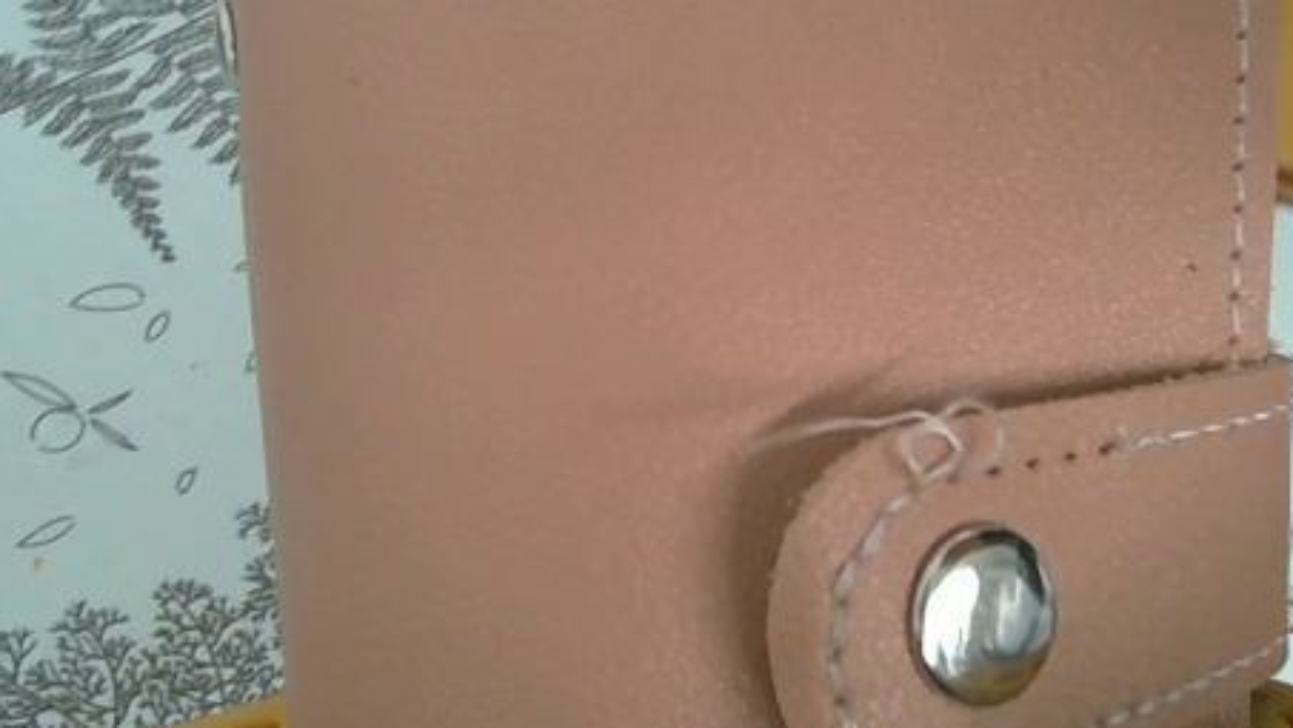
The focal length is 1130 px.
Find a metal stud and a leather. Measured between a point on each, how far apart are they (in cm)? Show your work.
Metal stud: pixel (983, 606), depth ~ 6.1 cm
Leather: pixel (723, 87), depth ~ 6.1 cm
Offset across the image ~ 3.2 cm
Depth offset = 6.1 - 6.1 = 0.0 cm
Straight-line distance = sqrt(offset across the image**2 + depth offset**2) = sqrt(3.2**2 + 0.0**2) = 3.2 cm
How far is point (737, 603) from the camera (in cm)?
6.1
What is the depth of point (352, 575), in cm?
6.3
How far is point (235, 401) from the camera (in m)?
0.175
